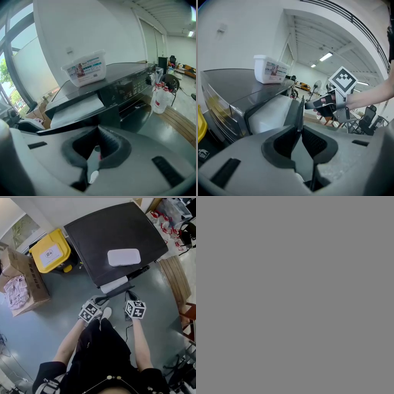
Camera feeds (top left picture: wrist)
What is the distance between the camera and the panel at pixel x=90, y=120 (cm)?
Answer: 11.2
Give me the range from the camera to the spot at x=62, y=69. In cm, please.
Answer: 17.6
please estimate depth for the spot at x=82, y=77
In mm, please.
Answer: 198
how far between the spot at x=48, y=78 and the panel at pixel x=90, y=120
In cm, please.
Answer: 128.5
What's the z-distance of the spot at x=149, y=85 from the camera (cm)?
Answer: 24.7
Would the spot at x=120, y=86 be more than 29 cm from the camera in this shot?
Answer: no
